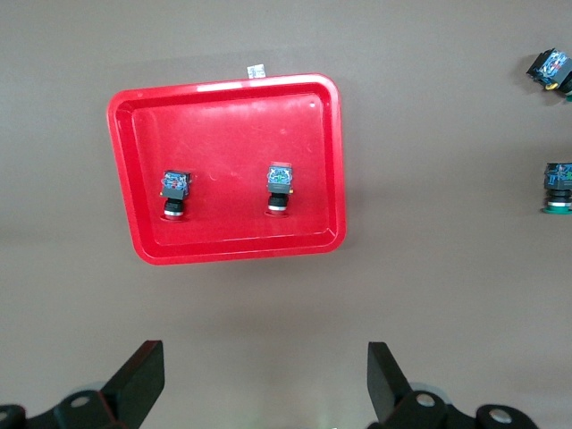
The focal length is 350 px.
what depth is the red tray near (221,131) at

Close to 52.3 centimeters.

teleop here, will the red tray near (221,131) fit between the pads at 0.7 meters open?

Yep

